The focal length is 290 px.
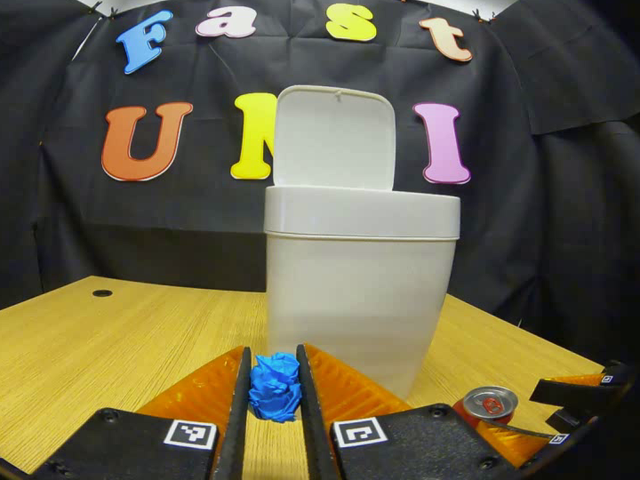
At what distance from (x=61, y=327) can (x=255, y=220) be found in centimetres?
54.5

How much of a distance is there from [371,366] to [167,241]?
651 millimetres

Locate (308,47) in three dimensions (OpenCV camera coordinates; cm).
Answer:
(-0.6, -69.6, 71.5)

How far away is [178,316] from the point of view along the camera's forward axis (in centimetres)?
49.2

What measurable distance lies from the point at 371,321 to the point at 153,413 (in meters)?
0.190

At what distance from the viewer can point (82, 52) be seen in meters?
0.518

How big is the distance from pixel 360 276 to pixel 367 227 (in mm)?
45

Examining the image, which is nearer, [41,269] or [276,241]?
[276,241]

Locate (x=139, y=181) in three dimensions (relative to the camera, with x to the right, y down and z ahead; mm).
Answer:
(-497, -184, 657)

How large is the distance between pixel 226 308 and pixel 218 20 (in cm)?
104.4

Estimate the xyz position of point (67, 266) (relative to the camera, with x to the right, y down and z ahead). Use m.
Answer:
(-0.780, 0.106, 0.623)

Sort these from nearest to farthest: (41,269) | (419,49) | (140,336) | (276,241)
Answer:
1. (276,241)
2. (140,336)
3. (41,269)
4. (419,49)

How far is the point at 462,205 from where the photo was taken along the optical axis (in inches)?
32.43

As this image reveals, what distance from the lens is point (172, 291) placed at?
2.084 ft

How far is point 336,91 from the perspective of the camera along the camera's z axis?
0.370 meters

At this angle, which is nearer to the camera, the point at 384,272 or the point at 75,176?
the point at 384,272

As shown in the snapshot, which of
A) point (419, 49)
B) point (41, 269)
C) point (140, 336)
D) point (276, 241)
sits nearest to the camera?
point (276, 241)

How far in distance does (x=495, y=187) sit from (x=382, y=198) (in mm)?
799

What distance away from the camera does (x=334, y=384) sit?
11.0cm

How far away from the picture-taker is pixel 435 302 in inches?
9.55

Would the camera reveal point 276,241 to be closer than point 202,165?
Yes

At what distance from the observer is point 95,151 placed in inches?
24.24

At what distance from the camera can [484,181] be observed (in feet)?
2.662
